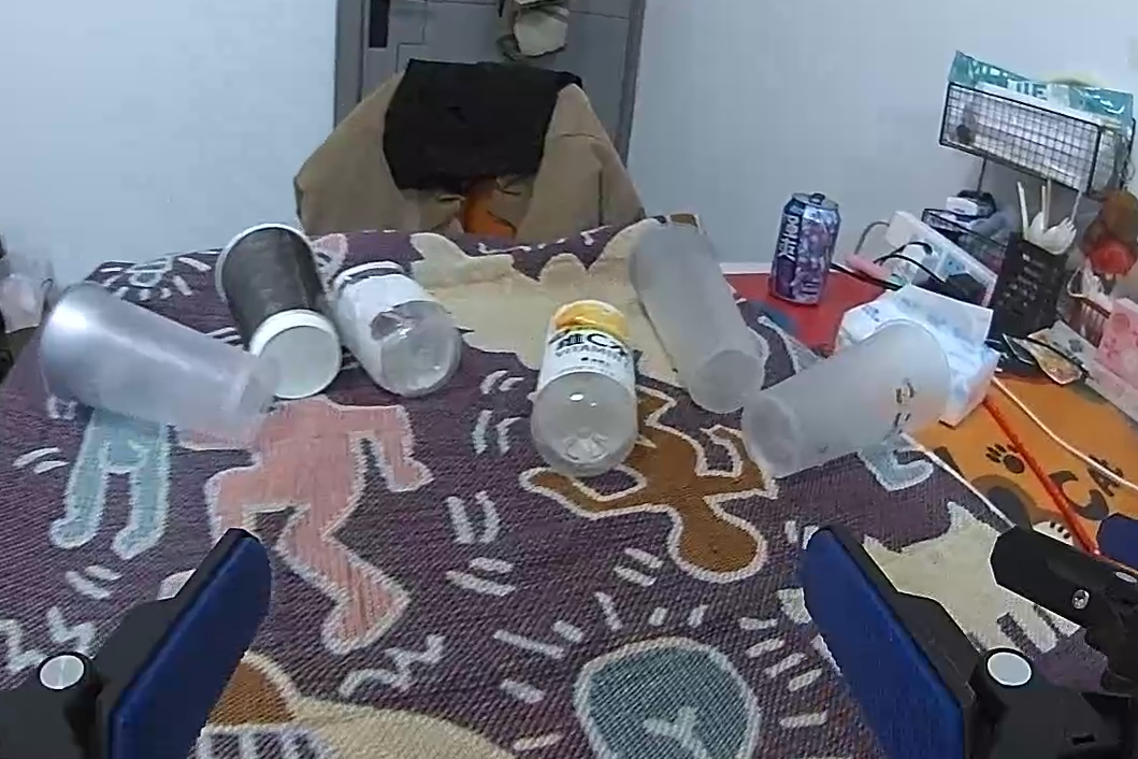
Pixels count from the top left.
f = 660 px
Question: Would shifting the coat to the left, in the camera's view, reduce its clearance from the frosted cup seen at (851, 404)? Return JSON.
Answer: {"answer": "no"}

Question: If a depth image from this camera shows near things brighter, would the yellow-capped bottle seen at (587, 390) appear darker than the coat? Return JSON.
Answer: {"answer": "no"}

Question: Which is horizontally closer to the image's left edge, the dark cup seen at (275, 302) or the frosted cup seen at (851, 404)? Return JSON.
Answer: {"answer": "the dark cup"}

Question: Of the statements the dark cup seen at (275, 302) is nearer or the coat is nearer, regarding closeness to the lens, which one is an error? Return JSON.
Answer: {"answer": "the coat is nearer"}

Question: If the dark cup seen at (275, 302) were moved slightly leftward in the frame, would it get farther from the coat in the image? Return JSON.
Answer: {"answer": "yes"}

